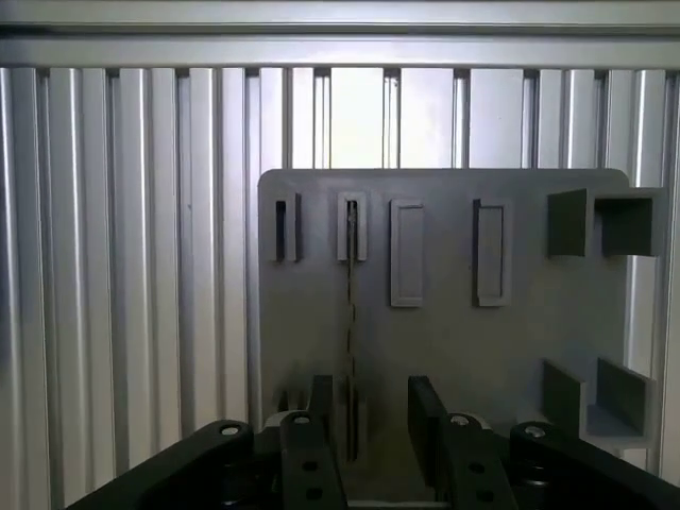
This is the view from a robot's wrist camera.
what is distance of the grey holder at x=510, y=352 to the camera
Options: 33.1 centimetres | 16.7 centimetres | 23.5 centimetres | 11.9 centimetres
23.5 centimetres
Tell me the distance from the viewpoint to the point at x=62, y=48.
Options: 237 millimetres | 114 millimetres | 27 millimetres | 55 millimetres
237 millimetres
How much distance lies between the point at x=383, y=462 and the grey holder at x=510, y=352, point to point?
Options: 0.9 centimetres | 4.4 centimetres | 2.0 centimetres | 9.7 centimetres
9.7 centimetres
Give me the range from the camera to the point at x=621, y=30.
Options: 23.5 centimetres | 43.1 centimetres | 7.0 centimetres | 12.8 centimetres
23.5 centimetres
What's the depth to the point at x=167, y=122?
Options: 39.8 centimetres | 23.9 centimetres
23.9 centimetres
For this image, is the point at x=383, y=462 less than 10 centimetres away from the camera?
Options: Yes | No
No
